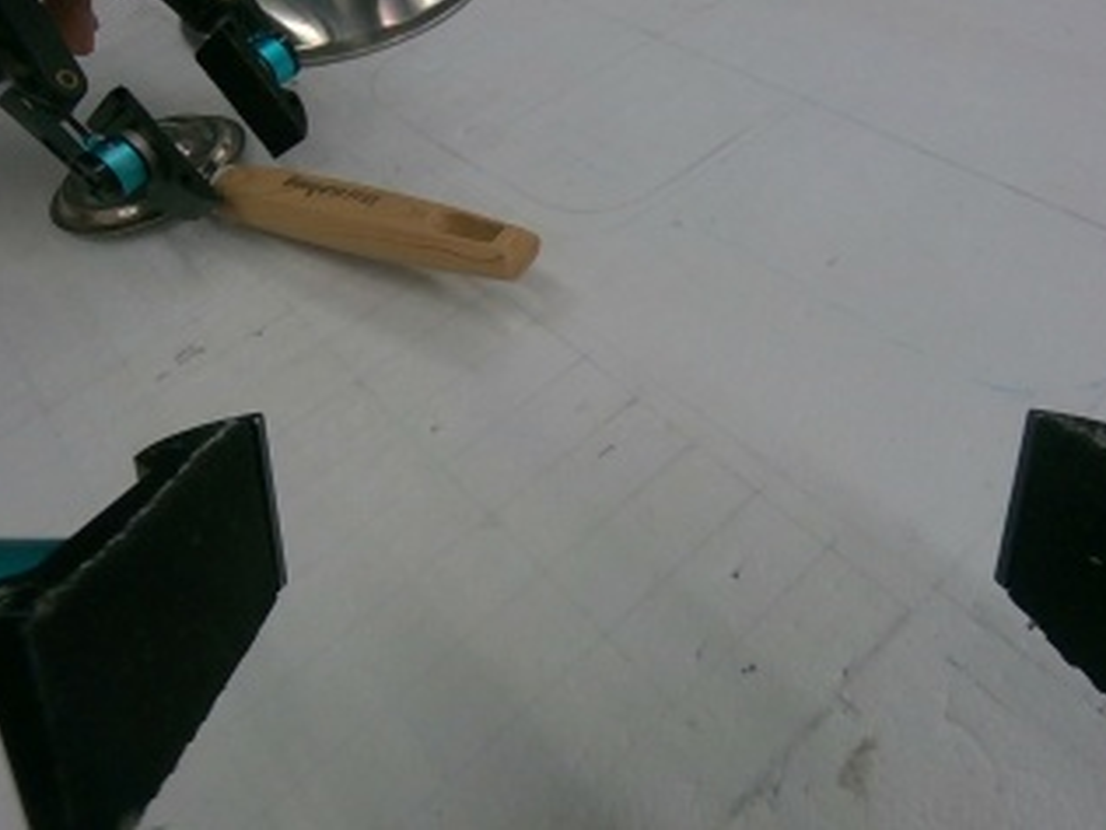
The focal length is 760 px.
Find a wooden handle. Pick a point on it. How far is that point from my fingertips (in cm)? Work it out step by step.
Where the fingertips would meet: pixel (615, 453), depth ~ 11.2 cm
Wooden handle: pixel (379, 225), depth ~ 21.0 cm
Forward = object depth - fingertip depth = 21.0 - 11.2 = 9.8 cm
Right of the fingertips ~ -5.7 cm
Down from the fingertips ~ -5.7 cm
Total distance = sqrt(forward**2 + right**2 + down**2) = sqrt(9.8**2 + (-5.7)**2 + (-5.7)**2) = 12.7 cm
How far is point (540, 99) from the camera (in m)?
0.281
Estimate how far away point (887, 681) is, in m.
0.144
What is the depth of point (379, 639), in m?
0.161
